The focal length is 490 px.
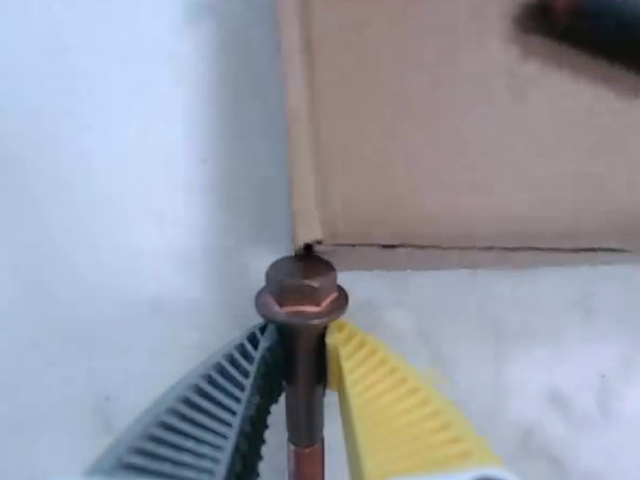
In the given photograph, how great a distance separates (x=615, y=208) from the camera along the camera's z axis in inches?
5.80

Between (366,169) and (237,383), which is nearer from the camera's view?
(237,383)

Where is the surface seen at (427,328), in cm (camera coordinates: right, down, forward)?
(3.2, 2.7, 14.7)

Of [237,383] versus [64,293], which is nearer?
[237,383]

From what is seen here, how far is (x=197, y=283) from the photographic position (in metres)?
0.157

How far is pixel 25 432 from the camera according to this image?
155mm

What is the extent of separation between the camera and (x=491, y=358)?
0.144 metres

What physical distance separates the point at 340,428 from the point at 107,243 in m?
0.095

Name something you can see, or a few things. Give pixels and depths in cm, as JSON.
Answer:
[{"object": "bolt", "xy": [304, 397], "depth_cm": 12.3}]

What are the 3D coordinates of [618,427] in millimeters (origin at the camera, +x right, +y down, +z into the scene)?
(85, 53, 138)

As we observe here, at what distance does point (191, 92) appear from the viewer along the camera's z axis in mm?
168

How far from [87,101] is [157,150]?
32 mm

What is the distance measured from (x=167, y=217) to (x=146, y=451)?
9.1cm

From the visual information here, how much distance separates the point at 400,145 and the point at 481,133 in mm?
26

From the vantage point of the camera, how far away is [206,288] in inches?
6.16

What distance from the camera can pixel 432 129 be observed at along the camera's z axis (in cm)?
15.7

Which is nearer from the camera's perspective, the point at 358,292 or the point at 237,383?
the point at 237,383

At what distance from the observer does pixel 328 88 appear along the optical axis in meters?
0.161
